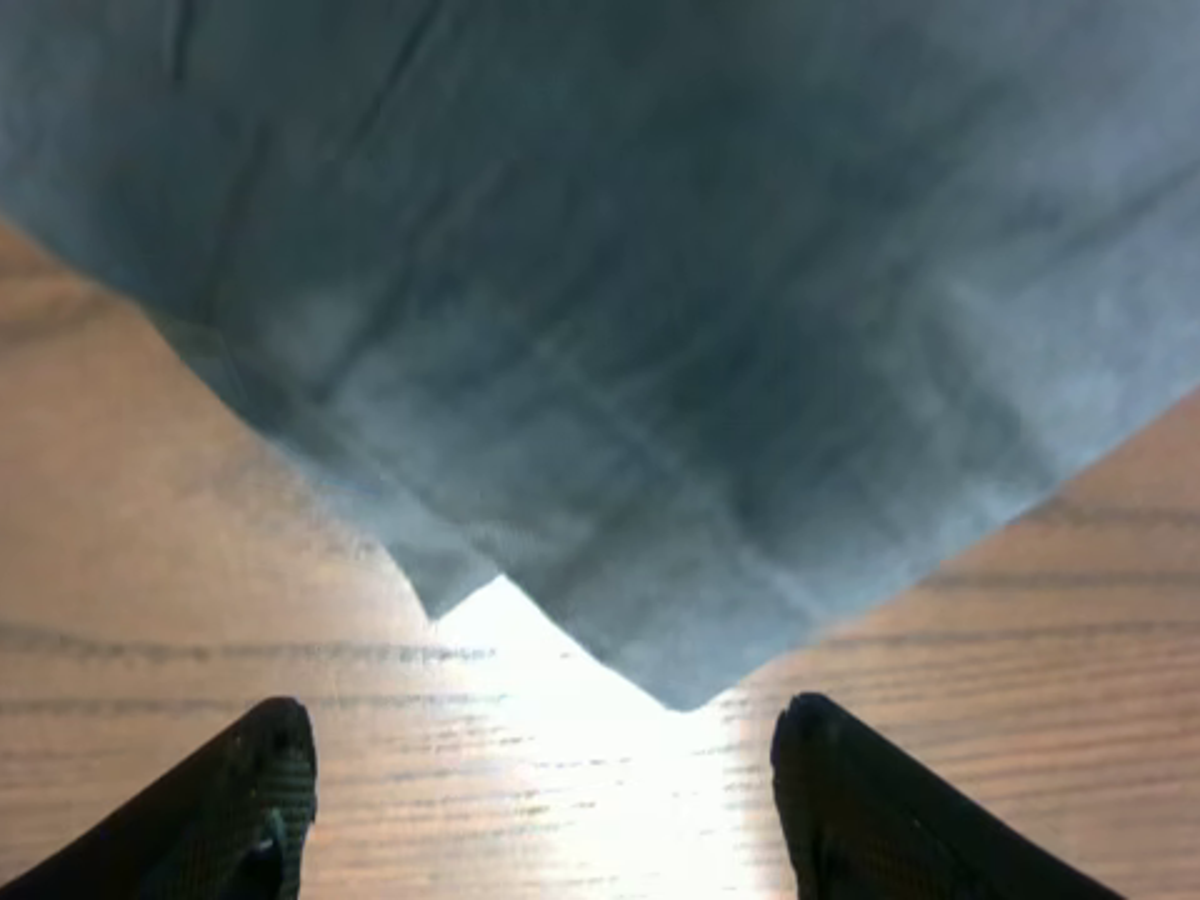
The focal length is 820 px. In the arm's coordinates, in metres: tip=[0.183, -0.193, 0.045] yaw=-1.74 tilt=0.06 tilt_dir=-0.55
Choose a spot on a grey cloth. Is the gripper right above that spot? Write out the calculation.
Grey cloth: pixel (686, 288)
Spot straight below the gripper: (534, 513)
Error right in the image ≈ 0.022 m
Error up in the image ≈ 0.044 m
Image right, in the arm's axes = (cos(yaw), sin(yaw)) = (cos(-1.74), sin(-1.74)) = (-0.168, -0.986)
Image up, in the arm's axes = (-sin(yaw), cos(yaw)) = (0.986, -0.168)
Move = error right × image right + error up × image up = 0.022 × (-0.168, -0.986) + 0.044 × (0.986, -0.168) = (0.040, -0.029) m
Target = tip + move = (0.183, -0.193) + (0.040, -0.029) = (0.223, -0.222) m
Distance to move = √(0.040² + (-0.029)²) = 0.049 m
Lined up (within 0.02 m)? 0.049 ≥ 0.02, so no
